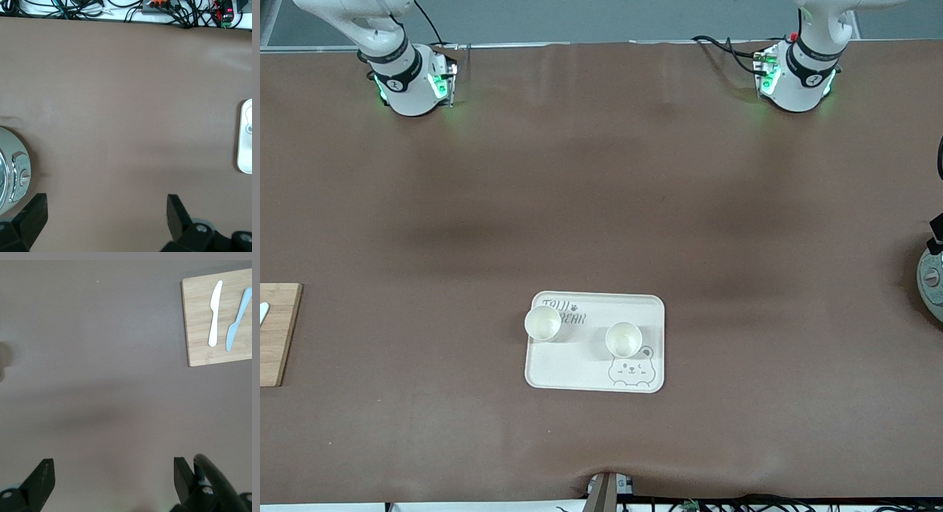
Find out if point <47, 45> is farther than 40 cm from the camera
Yes or no?
Answer: Yes
If I'm looking through this camera, how far away is point <131, 181> (cm)? No need to be exact.
Answer: ~59 cm
In this picture, how far from the camera is point <8, 18> (cm)? No need to be exact.
Answer: ~58 cm
What's the depth of point <79, 39> in this frame (cm)? No need to be exact.
Answer: ~59 cm
Is point <34, 137> less than 30 cm from the camera? Yes or no?
Answer: No
Tell me if point <83, 114> is nearer to the camera than 86 cm. Yes or no?
Answer: Yes
Estimate the true distance between point <47, 45> and point <8, 18>. (Unit: cm) No need to be exact.
Answer: ~14 cm
Give an estimate of the distance between point <83, 114> and point <79, 39>. (Unit: cm) No need to be exact.
Answer: ~22 cm
